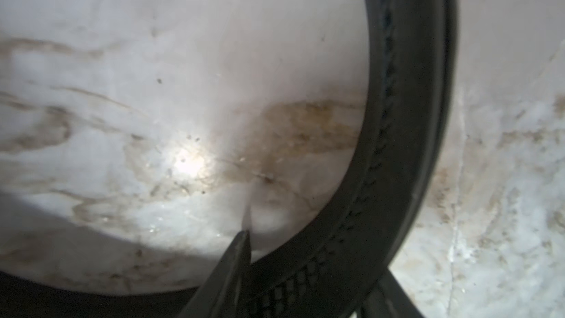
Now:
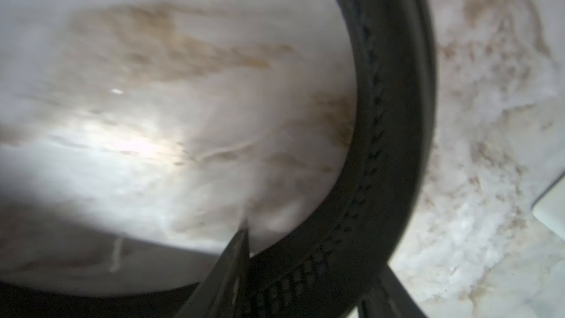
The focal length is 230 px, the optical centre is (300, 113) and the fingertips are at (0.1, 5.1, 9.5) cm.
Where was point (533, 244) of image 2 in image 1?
out of view
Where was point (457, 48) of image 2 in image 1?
[545, 134]
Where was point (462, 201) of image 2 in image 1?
[533, 262]
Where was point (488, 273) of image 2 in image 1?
out of view
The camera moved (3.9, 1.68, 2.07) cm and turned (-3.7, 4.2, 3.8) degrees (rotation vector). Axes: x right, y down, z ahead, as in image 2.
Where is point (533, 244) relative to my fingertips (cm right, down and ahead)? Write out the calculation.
Match in image 1: out of view, so can't triangulate
Depth: about 15.0 cm
Right of the camera: about 15.2 cm
Down from the camera: about 8.0 cm
Offset = (right, down, depth) - fingertips = (15.2, 8.0, 15.0) - (0.1, 5.1, 9.5) = (15.1, 2.9, 5.5) cm
Between the fingers? no
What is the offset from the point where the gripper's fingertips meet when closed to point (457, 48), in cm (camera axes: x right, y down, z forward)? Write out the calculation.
Match in image 1: (545, 134)
Lens distortion: small, but non-square pixels can throw off triangulation
Depth: about 8.2 cm
Right of the camera = (x - centre x) * depth / focal length = (457 - 300) * 8.2 / 230 = 5.6 cm
Down from the camera = (y - centre y) * depth / focal length = (48 - 113) * 8.2 / 230 = -2.3 cm
Offset = (right, down, depth) - fingertips = (5.6, -2.3, 8.2) - (0.1, 5.1, 9.5) = (5.5, -7.4, -1.3) cm
Between the fingers? no
